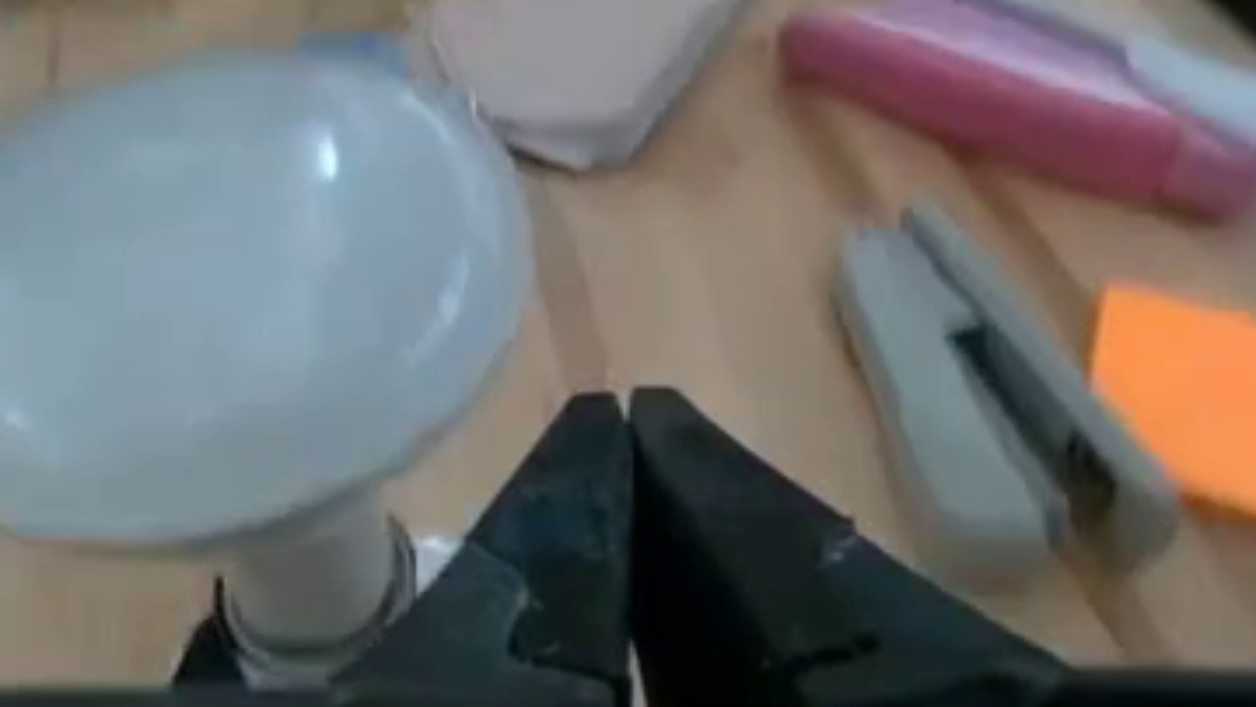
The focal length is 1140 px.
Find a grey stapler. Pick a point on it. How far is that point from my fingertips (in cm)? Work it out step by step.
Where the fingertips would meet: pixel (632, 461), depth: about 10.9 cm
Grey stapler: pixel (1030, 467), depth: about 29.3 cm
Forward = object depth - fingertip depth = 29.3 - 10.9 = 18.4 cm
Right of the fingertips: about 12.1 cm
Down from the fingertips: about 3.3 cm
Total distance = sqrt(forward^2 + right^2 + down^2) = sqrt(18.4^2 + 12.1^2 + 3.3^2) = 22.3 cm
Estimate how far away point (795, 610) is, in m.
0.07
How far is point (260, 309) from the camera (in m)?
0.15
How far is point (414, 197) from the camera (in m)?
0.16
